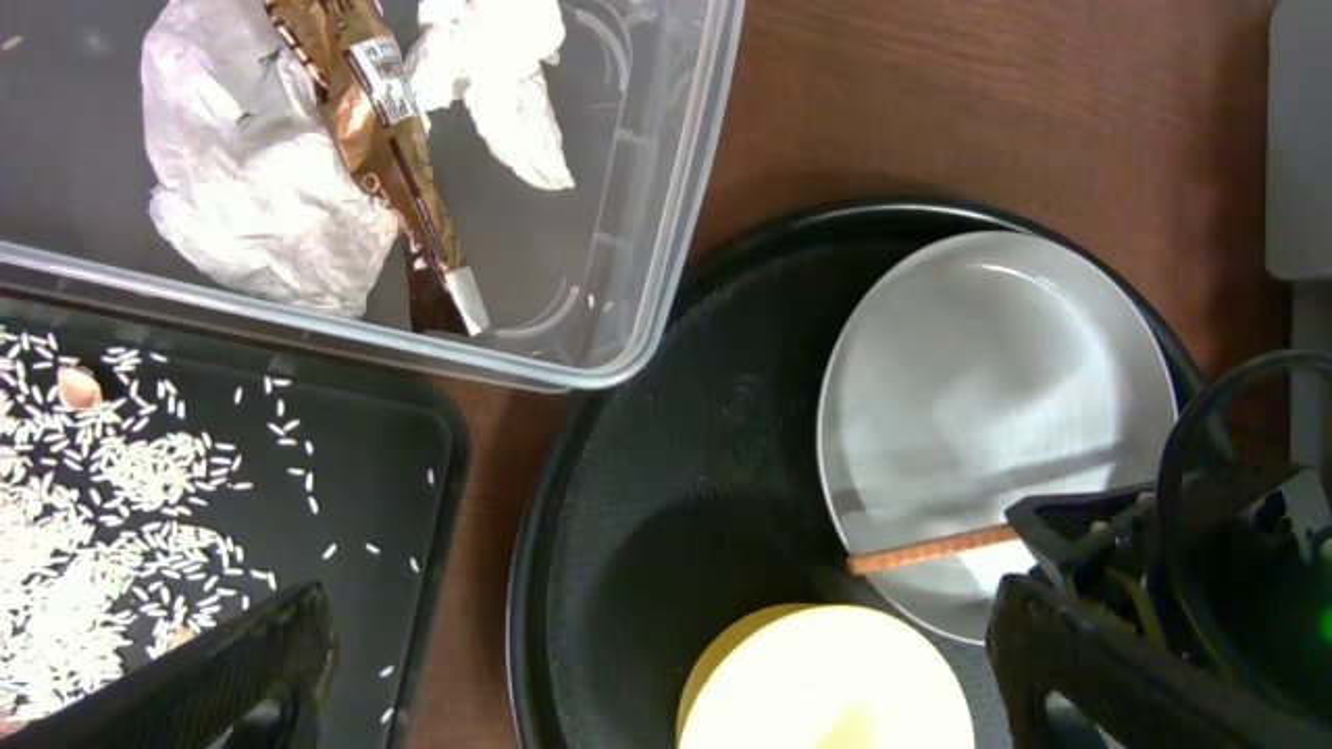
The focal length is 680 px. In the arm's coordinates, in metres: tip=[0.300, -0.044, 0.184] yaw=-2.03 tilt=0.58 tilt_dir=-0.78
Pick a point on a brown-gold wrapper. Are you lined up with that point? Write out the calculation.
Brown-gold wrapper: pixel (375, 115)
Spot straight below the gripper: (571, 497)
Gap right in the picture: about -0.075 m
Gap up in the picture: about 0.137 m
Picture right, in the arm's axes = (cos(yaw), sin(yaw)) = (cos(-2.03), sin(-2.03)) = (-0.443, -0.896)
Picture up, in the arm's axes = (-sin(yaw), cos(yaw)) = (0.896, -0.443)
Move = gap right * picture right + gap up * picture up = -0.075 * (-0.443, -0.896) + 0.137 * (0.896, -0.443) = (0.156, 0.007) m
New position = tip + move = (0.300, -0.044) + (0.156, 0.007) = (0.456, -0.037) m
Length of the move = sqrt(0.156^2 + 0.007^2) = 0.156 m
Lined up (within 0.02 m)? 0.156 >= 0.02, so no
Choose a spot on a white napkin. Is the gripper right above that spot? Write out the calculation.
White napkin: pixel (502, 75)
Spot straight below the gripper: (571, 497)
Gap right in the picture: about -0.032 m
Gap up in the picture: about 0.162 m
Picture right, in the arm's axes = (cos(yaw), sin(yaw)) = (cos(-2.03), sin(-2.03)) = (-0.443, -0.896)
Picture up, in the arm's axes = (-sin(yaw), cos(yaw)) = (0.896, -0.443)
Move = gap right * picture right + gap up * picture up = -0.032 * (-0.443, -0.896) + 0.162 * (0.896, -0.443) = (0.159, -0.043) m
New position = tip + move = (0.300, -0.044) + (0.159, -0.043) = (0.459, -0.087) m
Length of the move = sqrt(0.159^2 + (-0.043)^2) = 0.165 m
Lined up (within 0.02 m)? 0.165 >= 0.02, so no
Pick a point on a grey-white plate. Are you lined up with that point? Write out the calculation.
Grey-white plate: pixel (979, 396)
Spot straight below the gripper: (571, 497)
Gap right in the picture: about 0.195 m
Gap up in the picture: about 0.046 m
Picture right, in the arm's axes = (cos(yaw), sin(yaw)) = (cos(-2.03), sin(-2.03)) = (-0.443, -0.896)
Picture up, in the arm's axes = (-sin(yaw), cos(yaw)) = (0.896, -0.443)
Move = gap right * picture right + gap up * picture up = 0.195 * (-0.443, -0.896) + 0.046 * (0.896, -0.443) = (-0.045, -0.195) m
New position = tip + move = (0.300, -0.044) + (-0.045, -0.195) = (0.255, -0.239) m
Length of the move = sqrt((-0.045)^2 + (-0.195)^2) = 0.200 m
Lined up (within 0.02 m)? 0.200 >= 0.02, so no
